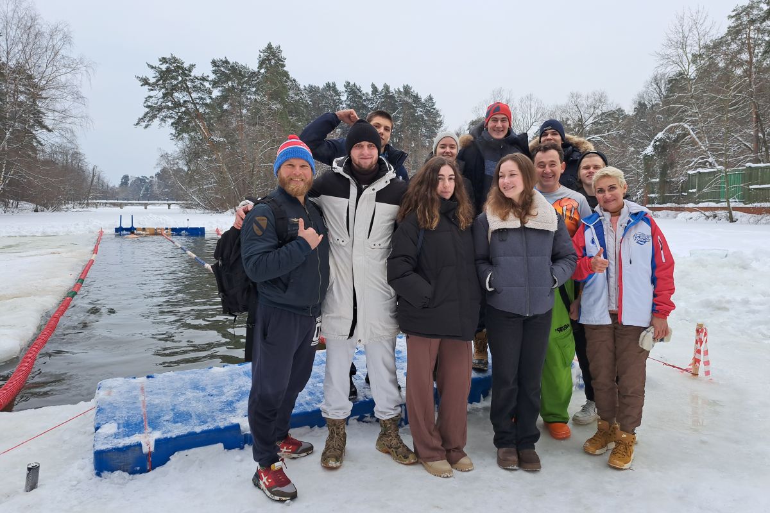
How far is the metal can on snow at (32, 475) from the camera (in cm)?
255.9
